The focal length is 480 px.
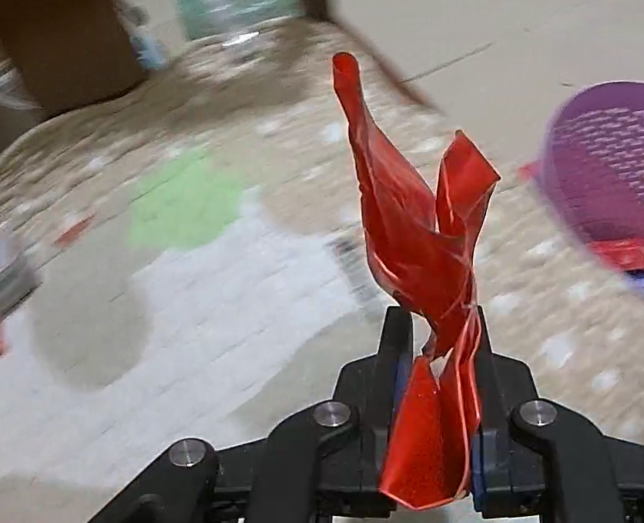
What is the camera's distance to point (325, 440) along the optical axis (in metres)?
0.075

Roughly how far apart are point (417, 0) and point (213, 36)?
871 mm

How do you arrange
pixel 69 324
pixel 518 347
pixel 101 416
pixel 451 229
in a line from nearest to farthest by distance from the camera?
pixel 451 229 → pixel 518 347 → pixel 101 416 → pixel 69 324

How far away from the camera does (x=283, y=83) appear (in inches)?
13.07

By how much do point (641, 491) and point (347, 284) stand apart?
20.1 centimetres

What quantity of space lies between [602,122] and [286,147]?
26.6cm

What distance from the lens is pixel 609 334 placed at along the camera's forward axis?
0.673 feet

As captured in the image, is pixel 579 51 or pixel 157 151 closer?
pixel 157 151

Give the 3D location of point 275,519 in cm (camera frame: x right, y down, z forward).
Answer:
(-0.8, 3.5, 5.8)

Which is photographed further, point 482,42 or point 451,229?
point 482,42

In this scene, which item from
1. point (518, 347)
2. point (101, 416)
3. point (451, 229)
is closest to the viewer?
point (451, 229)

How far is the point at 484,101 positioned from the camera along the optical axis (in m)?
0.847

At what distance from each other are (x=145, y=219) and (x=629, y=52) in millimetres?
1098

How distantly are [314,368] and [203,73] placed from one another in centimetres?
24.0

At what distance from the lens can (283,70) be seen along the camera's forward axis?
338 millimetres

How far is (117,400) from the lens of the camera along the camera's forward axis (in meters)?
0.245

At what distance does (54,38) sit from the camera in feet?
0.834

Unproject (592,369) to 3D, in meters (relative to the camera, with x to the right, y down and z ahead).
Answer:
(0.128, 0.057, 0.201)

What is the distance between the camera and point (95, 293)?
0.278m

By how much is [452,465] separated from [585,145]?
0.376 metres

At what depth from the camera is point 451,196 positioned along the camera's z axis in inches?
4.02

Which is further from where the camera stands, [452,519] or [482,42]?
[482,42]

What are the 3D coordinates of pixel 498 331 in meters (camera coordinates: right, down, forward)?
(0.086, 0.037, 0.224)
